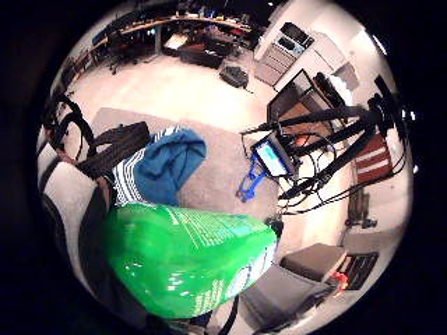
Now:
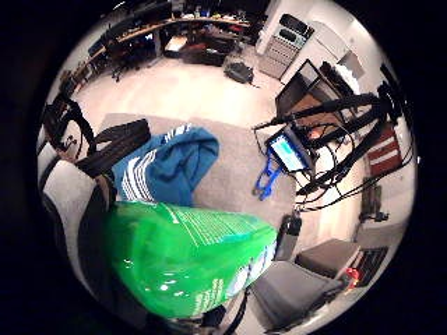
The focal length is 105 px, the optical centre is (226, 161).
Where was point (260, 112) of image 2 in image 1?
[251, 117]
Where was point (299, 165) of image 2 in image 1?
[282, 171]
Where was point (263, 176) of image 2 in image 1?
[246, 179]
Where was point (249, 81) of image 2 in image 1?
[243, 86]
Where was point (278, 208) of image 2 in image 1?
[260, 211]
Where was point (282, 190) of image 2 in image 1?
[265, 194]
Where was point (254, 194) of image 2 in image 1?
[238, 196]
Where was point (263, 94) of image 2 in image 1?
[255, 99]
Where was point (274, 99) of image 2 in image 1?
[266, 105]
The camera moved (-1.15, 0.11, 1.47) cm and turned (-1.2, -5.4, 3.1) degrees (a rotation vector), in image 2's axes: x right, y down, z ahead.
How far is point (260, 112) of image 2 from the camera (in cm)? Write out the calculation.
Same point in image 1: (251, 117)
Lens distortion: small
Corrected for the turn = (251, 117) rotated by (1.2, 5.4, -3.1) degrees = (259, 112)
Shift in x = 259 - 260 = -1 px, too small to triangulate
Depth by eye ≈ 105.9 cm
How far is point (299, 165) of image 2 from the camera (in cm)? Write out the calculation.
Same point in image 1: (282, 171)
Lens distortion: too large to triangulate
Depth by eye ≈ 25.2 cm
